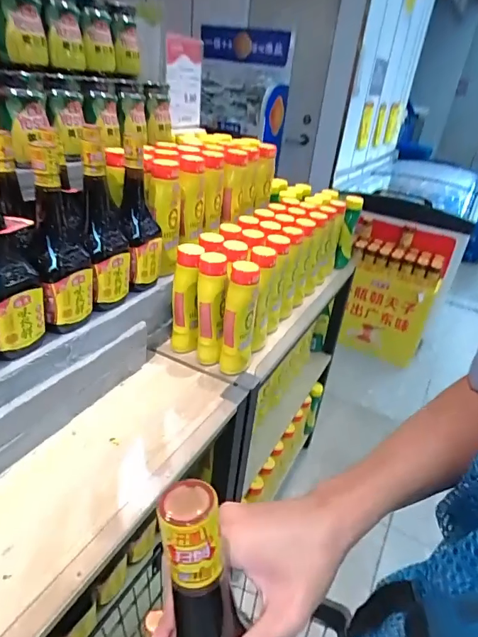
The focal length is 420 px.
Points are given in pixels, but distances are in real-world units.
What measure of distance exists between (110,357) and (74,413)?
10.8 centimetres

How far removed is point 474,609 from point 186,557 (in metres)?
0.160

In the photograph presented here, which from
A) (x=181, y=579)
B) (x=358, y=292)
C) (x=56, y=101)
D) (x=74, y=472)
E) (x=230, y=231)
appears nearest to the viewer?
(x=181, y=579)

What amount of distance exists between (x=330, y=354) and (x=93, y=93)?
114.1 centimetres

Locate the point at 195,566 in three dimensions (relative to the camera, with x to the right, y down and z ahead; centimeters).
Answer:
(-2.4, 13.4, 22.8)

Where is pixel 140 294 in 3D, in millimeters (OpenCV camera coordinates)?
(-185, -45, 789)

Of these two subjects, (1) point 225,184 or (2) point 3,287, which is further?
(1) point 225,184

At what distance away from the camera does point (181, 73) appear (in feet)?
3.581

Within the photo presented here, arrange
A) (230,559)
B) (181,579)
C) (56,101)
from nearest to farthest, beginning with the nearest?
1. (181,579)
2. (230,559)
3. (56,101)

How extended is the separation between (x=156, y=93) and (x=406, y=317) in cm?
179.9

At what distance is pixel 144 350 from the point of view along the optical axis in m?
0.836

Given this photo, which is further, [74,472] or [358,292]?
[358,292]

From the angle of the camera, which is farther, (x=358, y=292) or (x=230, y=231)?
(x=358, y=292)

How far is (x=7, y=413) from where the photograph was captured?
1.852 feet

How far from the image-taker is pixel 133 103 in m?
0.906

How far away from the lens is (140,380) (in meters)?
0.795

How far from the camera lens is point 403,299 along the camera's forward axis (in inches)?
89.85

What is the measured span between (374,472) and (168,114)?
0.984m

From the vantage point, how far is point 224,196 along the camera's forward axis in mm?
1012

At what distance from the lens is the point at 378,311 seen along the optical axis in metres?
2.403

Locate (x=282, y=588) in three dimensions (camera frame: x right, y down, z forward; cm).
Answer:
(2.9, 17.7, 27.6)

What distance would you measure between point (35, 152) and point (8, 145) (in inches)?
2.85

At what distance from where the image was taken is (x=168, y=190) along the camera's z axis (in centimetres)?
79.9
